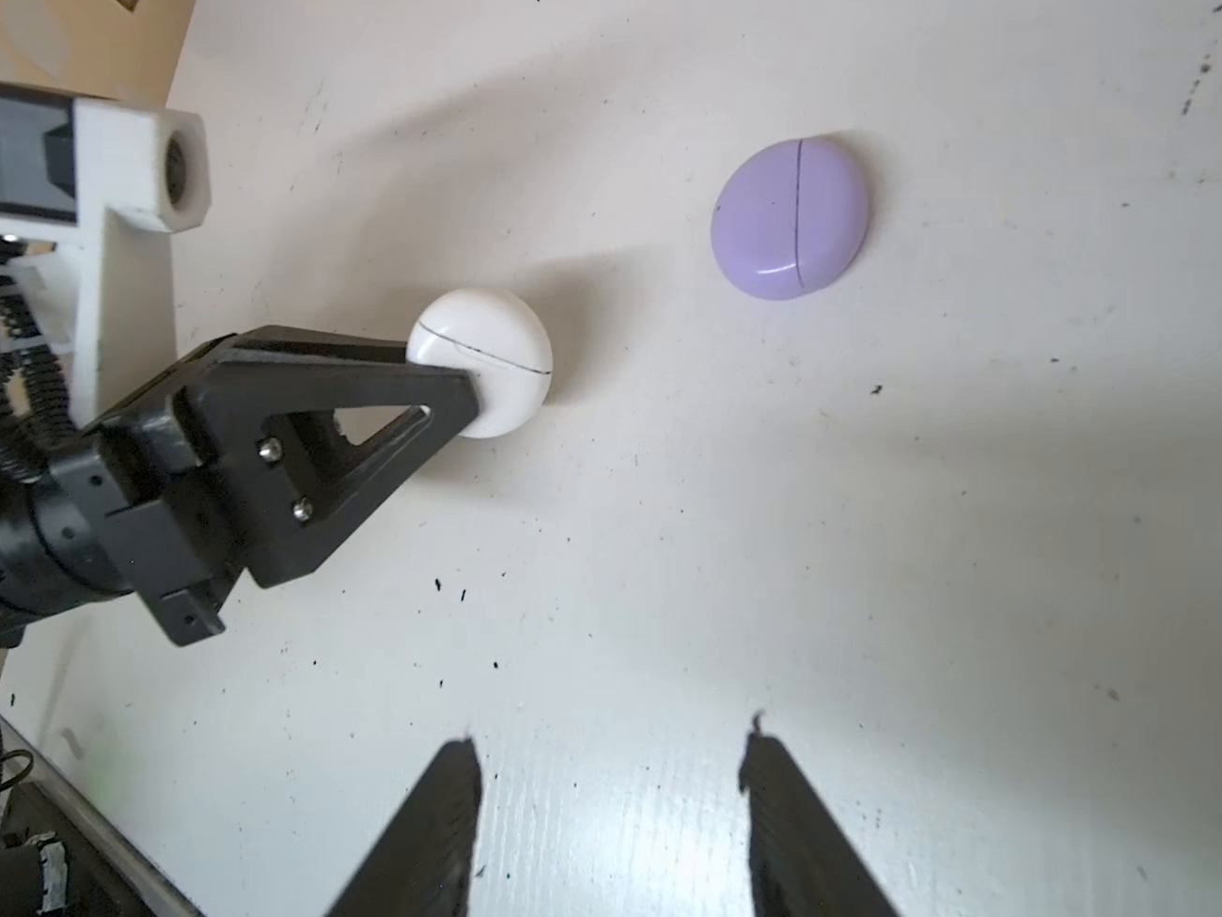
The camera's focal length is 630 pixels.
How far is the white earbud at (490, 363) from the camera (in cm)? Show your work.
Physical size ≈ 4.8 cm
Opposite edges: (443, 296), (529, 418)
Size in pixels = √((529 − 443)² + (418 − 296)²) = 149 px
Depth = focal length × physical size ÷ size in pixels = 630 × 4.8 ÷ 149 = 20.3 cm
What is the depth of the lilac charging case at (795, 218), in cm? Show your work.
Physical size ≈ 4.8 cm
Opposite edges: (712, 239), (868, 200)
Size in pixels = √((868 − 712)² + (239 − 200)²) = 161 px
Depth = focal length × physical size ÷ size in pixels = 630 × 4.8 ÷ 161 = 18.8 cm
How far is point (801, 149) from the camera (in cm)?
19.8
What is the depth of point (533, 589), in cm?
24.3
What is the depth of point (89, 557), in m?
0.195
